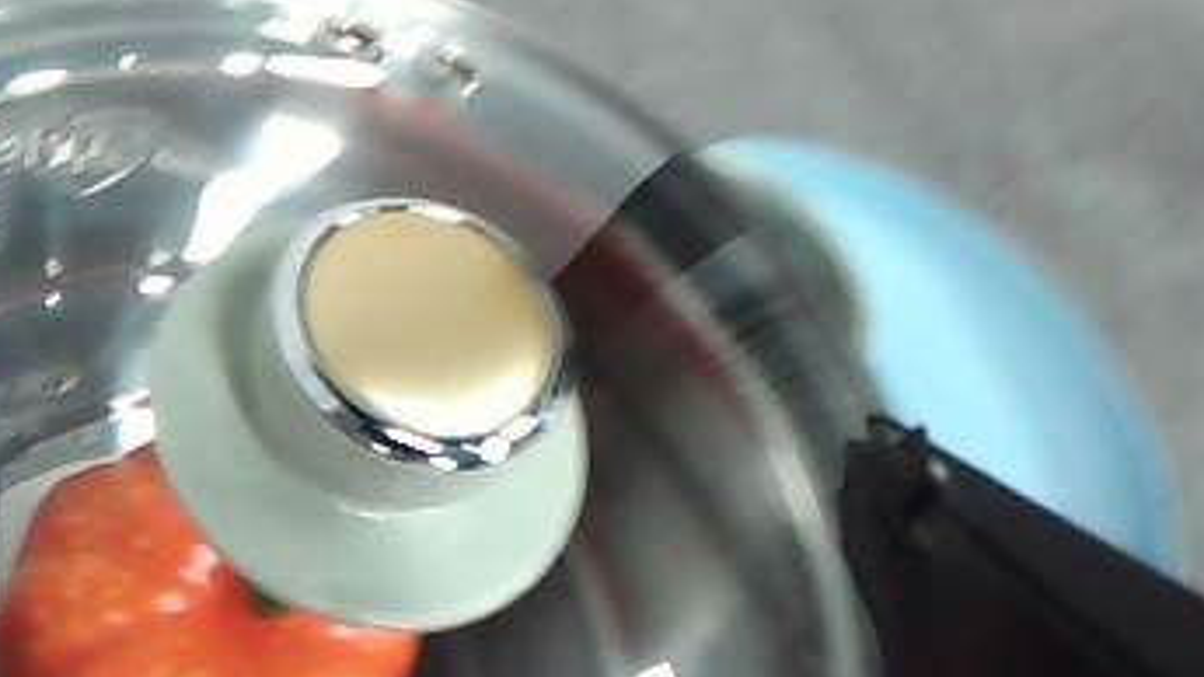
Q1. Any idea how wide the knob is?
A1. 4.3 cm

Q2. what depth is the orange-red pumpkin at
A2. 26.8 cm

